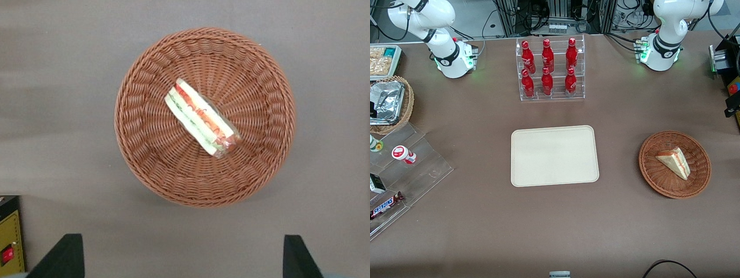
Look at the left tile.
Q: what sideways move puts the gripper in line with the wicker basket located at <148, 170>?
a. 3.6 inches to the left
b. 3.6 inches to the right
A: a
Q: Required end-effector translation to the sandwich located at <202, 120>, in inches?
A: 0.0 inches to the right, then 0.4 inches up, then 13.9 inches forward
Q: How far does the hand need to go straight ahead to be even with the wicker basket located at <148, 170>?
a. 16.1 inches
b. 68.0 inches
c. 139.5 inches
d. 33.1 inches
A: a
